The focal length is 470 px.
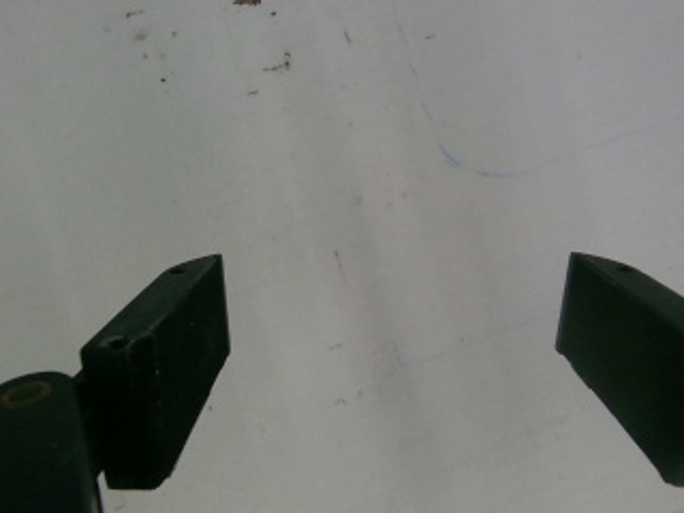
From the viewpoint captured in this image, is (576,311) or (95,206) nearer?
(576,311)

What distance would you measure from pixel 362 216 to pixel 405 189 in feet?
0.080

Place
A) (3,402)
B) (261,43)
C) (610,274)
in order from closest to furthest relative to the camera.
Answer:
(3,402)
(610,274)
(261,43)

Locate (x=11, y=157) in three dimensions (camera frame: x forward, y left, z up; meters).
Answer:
(0.213, 0.150, 0.045)

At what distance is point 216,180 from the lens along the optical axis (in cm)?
21.7

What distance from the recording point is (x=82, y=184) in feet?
0.704

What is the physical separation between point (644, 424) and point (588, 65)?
0.665ft

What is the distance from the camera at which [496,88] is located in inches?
8.69

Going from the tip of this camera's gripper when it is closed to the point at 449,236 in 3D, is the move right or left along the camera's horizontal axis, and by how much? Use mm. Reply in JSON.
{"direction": "right", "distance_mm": 41}

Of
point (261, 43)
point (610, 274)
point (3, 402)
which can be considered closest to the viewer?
point (3, 402)

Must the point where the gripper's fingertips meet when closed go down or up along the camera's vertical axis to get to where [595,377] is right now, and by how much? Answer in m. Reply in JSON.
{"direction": "down", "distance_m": 0.017}

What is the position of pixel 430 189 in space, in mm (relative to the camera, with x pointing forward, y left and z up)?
(222, -43, 32)

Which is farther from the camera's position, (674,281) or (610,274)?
(674,281)

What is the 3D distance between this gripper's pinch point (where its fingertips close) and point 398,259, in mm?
112

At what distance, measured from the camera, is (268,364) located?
0.730 feet

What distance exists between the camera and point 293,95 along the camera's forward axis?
217 mm

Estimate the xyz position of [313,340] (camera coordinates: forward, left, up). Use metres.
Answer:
(0.223, 0.014, -0.040)

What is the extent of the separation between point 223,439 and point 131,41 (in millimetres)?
190

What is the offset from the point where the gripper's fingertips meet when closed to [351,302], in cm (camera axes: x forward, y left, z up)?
(11.1, 0.7, -1.6)

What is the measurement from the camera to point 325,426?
0.739ft

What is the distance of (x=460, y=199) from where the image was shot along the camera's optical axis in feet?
0.730

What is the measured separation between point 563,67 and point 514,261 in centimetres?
9.7

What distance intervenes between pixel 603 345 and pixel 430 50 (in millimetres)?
175

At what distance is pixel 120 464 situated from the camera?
2.77 inches

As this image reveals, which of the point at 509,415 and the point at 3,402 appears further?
the point at 509,415

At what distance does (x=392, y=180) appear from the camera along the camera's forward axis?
221mm
